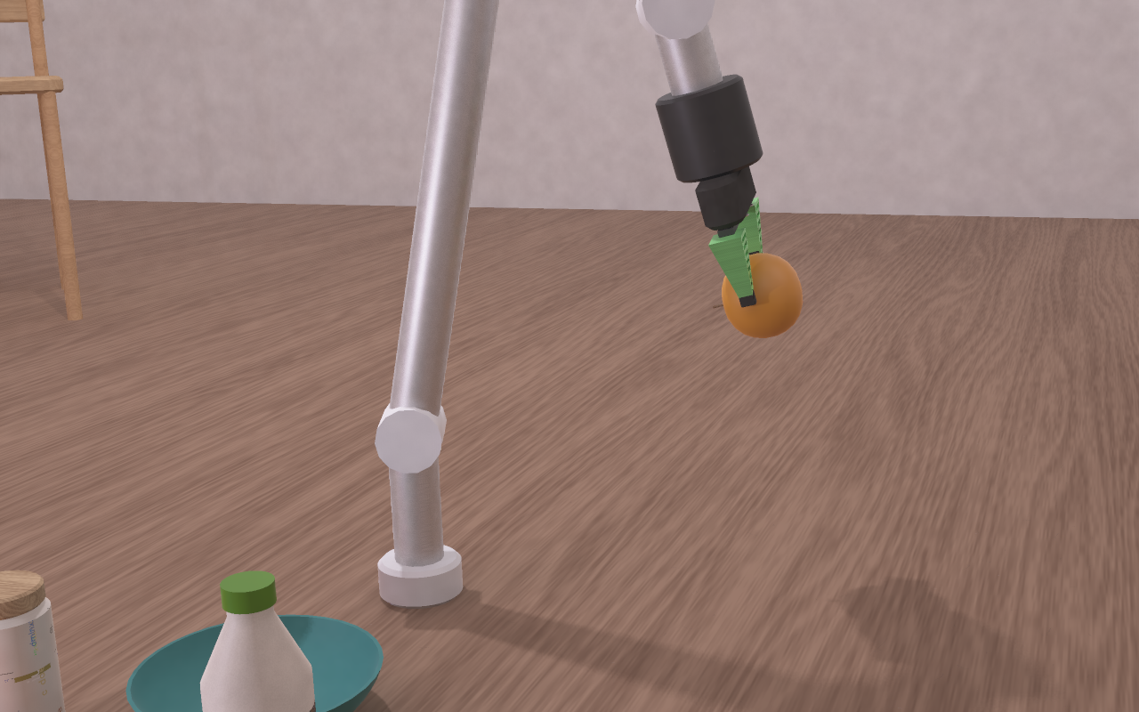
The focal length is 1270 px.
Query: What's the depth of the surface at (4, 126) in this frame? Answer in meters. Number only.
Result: 4.74
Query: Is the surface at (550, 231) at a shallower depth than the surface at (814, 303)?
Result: No.
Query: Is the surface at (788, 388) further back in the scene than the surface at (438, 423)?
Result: Yes.
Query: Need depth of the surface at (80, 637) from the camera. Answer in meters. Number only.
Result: 1.09
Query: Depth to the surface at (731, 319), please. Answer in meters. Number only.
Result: 1.09
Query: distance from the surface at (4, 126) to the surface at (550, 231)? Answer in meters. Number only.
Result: 2.47
